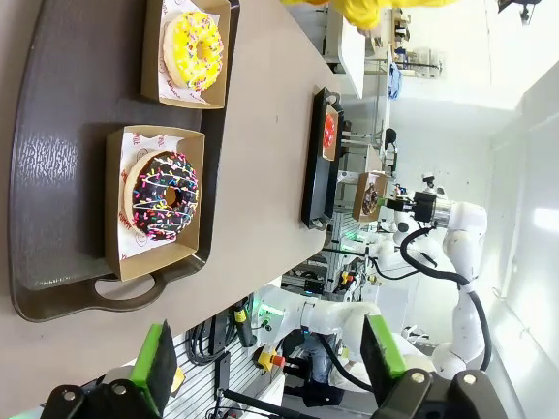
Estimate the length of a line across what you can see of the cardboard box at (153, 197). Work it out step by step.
True span ≈ 15.0 cm
Edges: (151, 271), (155, 126)
Apparent span = sqrt((155 - 151)^2 + (271 - 126)^2) = 145 px
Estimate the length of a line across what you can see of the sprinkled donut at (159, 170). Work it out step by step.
True span ≈ 9.1 cm
Edges: (160, 152), (160, 239)
Apparent span = 239 - 152 = 87 px
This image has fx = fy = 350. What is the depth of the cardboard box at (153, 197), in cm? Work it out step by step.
Distance = focal length * true span / apparent span = 350 * 15.0 / 145 = 36.2 cm
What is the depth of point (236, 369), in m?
1.05
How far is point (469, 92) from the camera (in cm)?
401.2
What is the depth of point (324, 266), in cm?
277.4
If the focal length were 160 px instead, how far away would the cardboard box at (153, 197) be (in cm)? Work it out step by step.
Distance = focal length * true span / apparent span = 160 * 15.0 / 145 = 16.6 cm
